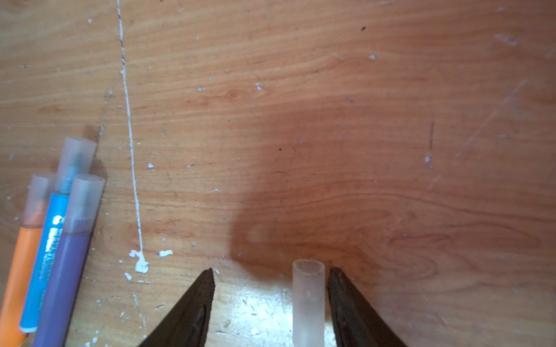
If the gripper must move away from the blue felt-tip pen seen at [78, 152], should it shift right or left in this view? -> right
Splitting the image down the middle, would the right piece hold more or less of the purple felt-tip pen seen at [87, 186] than the left piece? -> less
